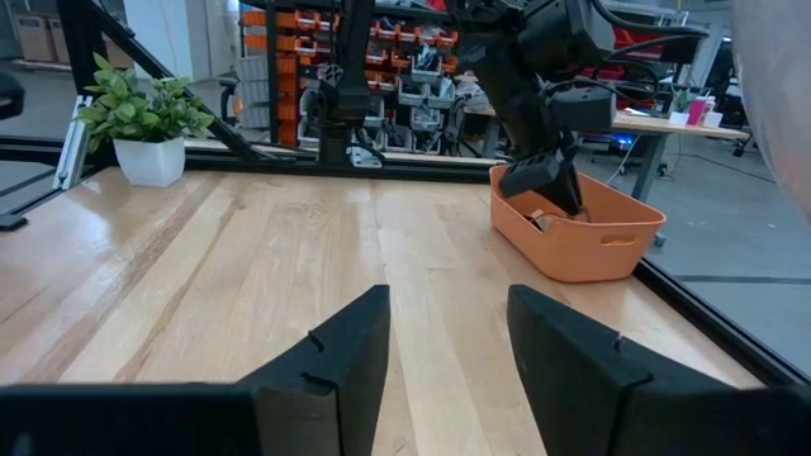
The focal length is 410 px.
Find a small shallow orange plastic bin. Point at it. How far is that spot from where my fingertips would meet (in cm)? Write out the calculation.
Where the fingertips would meet: at (447, 300), depth: about 10.9 cm
Small shallow orange plastic bin: at (584, 251), depth: about 42.9 cm
Ahead = object depth - fingertip depth = 42.9 - 10.9 = 32.0 cm
Right of the fingertips: about 17.5 cm
Down from the fingertips: about 0.3 cm
Distance = sqrt(ahead^2 + right^2 + down^2) = sqrt(32.0^2 + 17.5^2 + 0.3^2) = 36.5 cm
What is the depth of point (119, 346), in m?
0.302
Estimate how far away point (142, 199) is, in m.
0.543
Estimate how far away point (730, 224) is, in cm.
321.6
